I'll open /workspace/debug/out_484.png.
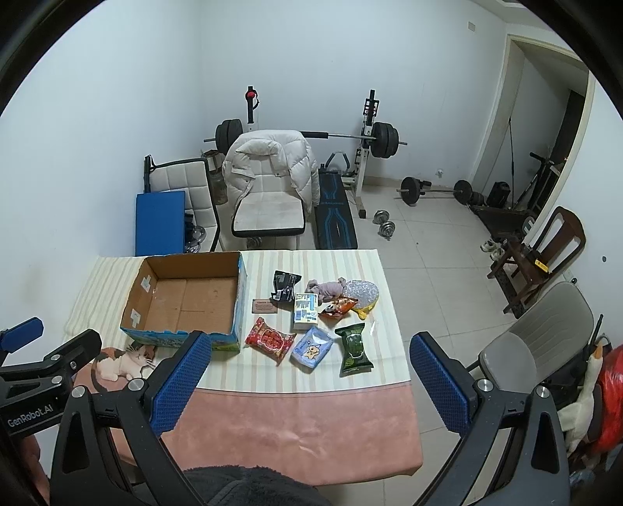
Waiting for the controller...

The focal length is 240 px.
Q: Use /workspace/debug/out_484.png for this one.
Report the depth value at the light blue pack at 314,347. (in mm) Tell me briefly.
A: I'd say 564 mm.
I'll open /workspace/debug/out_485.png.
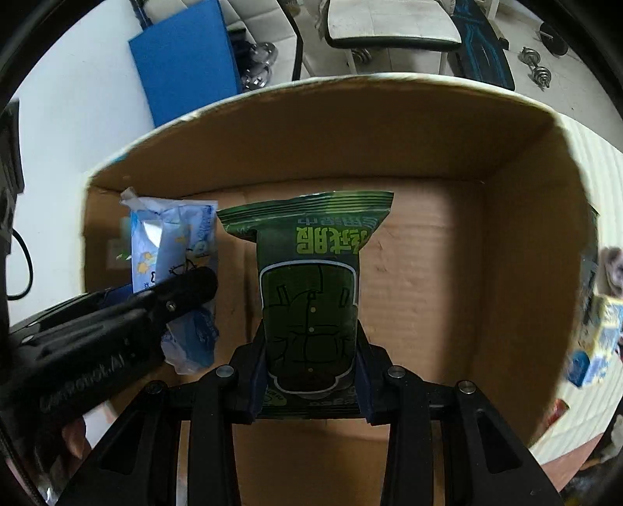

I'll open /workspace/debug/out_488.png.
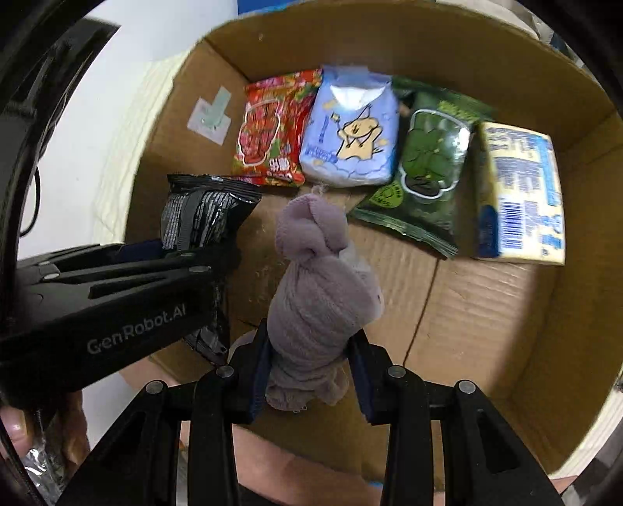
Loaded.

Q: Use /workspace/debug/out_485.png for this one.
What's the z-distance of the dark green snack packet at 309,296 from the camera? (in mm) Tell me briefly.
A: Close to 88 mm.
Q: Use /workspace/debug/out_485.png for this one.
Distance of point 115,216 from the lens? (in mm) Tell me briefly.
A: Roughly 170 mm.
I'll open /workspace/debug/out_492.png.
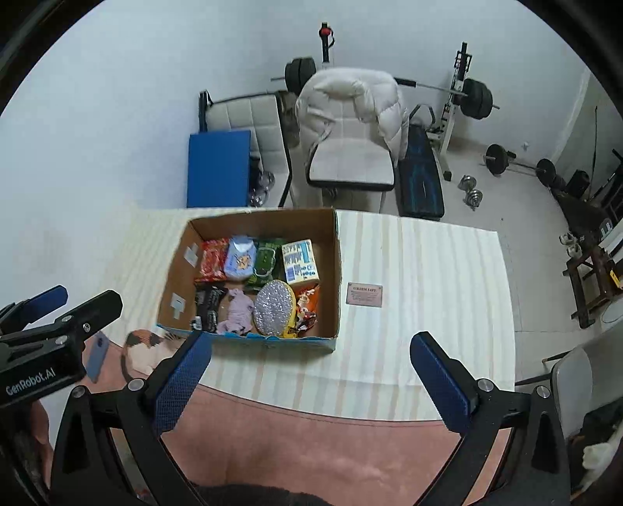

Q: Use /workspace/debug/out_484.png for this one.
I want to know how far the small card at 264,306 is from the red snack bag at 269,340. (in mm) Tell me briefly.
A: My estimate is 120 mm.
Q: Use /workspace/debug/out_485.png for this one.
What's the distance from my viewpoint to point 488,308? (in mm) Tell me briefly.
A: 135 mm from the camera.
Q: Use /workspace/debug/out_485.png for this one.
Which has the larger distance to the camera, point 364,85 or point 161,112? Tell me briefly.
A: Point 161,112 is more distant.
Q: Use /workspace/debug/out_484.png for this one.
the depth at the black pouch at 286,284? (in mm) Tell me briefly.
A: It's about 690 mm away.
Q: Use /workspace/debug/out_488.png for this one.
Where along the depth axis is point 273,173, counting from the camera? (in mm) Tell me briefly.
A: Roughly 167 mm.
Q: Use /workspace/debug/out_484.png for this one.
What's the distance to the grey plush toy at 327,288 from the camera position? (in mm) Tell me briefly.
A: It's roughly 660 mm from the lens.
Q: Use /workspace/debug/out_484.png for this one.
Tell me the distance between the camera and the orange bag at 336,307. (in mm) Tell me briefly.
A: 610 mm.
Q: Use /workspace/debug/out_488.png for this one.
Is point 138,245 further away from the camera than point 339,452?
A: Yes.
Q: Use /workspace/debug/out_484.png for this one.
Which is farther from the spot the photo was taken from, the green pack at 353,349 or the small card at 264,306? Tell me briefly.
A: The small card, by depth.
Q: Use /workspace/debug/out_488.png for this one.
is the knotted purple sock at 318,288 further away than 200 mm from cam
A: No.
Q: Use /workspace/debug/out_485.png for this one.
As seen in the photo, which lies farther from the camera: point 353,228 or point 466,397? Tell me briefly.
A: It would be point 353,228.
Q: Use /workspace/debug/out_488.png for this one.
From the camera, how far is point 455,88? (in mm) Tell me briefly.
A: Point 455,88 sits about 117 mm away.
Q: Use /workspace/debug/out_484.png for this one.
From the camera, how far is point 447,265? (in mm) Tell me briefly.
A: I'd say 1740 mm.
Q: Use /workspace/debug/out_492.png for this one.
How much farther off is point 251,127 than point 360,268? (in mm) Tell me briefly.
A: 437 mm farther.
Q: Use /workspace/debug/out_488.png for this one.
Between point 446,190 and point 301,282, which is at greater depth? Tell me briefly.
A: My answer is point 446,190.
